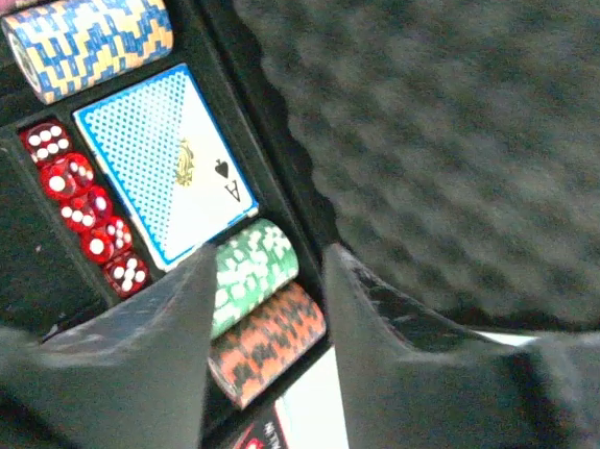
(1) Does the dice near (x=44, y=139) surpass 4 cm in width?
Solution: No.
